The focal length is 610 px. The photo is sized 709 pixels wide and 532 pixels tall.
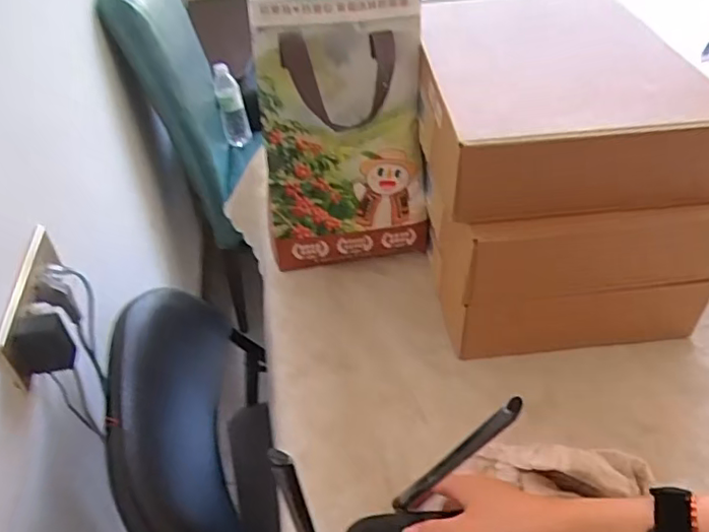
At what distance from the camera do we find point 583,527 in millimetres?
400

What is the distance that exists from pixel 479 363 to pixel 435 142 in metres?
0.24

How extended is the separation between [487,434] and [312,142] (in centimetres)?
40.1

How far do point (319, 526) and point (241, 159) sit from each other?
1.22 metres

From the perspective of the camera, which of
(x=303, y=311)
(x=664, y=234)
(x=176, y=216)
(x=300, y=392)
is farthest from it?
(x=176, y=216)

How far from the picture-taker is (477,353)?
0.65 metres

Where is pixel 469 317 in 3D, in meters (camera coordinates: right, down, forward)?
(0.114, 0.051, 0.600)

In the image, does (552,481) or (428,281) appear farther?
(428,281)

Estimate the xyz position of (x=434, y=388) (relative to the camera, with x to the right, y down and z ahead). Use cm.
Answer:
(8.2, 12.6, 62.3)

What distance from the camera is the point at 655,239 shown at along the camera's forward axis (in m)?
0.57

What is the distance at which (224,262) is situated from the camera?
1428 mm

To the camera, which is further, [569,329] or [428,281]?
[428,281]

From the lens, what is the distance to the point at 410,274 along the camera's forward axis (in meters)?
0.76

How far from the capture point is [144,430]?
63.1cm

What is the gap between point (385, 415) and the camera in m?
0.60

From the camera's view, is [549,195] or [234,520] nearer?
[549,195]

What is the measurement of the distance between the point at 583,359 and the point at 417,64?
36.8 centimetres

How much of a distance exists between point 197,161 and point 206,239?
205 mm

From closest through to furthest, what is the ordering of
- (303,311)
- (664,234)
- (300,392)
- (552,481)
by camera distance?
1. (552,481)
2. (664,234)
3. (300,392)
4. (303,311)

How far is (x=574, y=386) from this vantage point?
0.63 m

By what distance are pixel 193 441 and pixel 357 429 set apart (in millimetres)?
220

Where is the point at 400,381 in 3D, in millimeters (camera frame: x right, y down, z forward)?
(48, 120, 630)

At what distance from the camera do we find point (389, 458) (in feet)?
1.84
